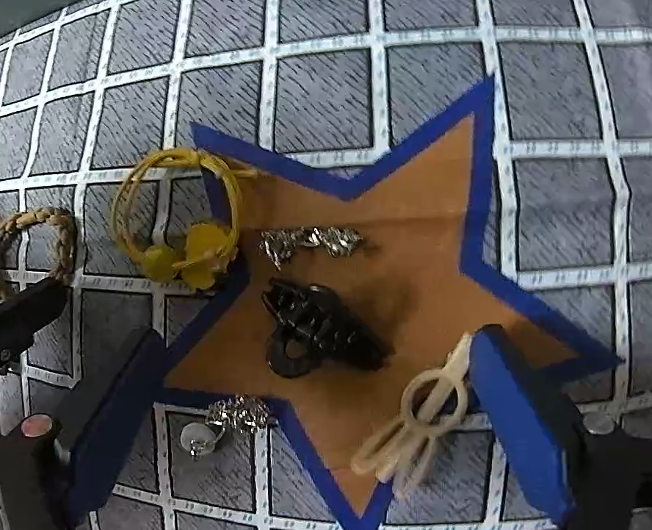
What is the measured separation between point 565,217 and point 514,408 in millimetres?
68

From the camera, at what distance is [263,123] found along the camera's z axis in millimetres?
148

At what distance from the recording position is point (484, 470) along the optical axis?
128 mm

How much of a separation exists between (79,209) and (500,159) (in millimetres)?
158

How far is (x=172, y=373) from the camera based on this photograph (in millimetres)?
152

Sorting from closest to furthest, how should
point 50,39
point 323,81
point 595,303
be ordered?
point 595,303 → point 323,81 → point 50,39

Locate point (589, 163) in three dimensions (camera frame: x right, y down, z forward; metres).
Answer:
(0.085, -0.030, 0.125)

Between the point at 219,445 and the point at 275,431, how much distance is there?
0.87 inches

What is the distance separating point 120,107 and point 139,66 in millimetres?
19

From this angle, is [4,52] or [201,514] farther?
[4,52]

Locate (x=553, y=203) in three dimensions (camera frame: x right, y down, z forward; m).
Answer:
(0.071, -0.017, 0.127)

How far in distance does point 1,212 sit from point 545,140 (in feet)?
0.76

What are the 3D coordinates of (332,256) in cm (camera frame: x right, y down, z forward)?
(0.2, -0.3, 14.1)

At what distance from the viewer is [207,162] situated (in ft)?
0.47

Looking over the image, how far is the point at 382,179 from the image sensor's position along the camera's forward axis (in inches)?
5.48

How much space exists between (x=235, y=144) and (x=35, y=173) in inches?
3.99

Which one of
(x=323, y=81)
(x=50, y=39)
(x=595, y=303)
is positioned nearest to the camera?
(x=595, y=303)

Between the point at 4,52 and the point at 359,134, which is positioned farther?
the point at 4,52

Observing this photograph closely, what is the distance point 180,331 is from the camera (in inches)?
5.97

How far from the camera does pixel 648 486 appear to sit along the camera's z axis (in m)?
0.06

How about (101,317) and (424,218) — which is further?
(101,317)

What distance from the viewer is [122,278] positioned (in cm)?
15.7

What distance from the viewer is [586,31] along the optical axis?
12.5 cm
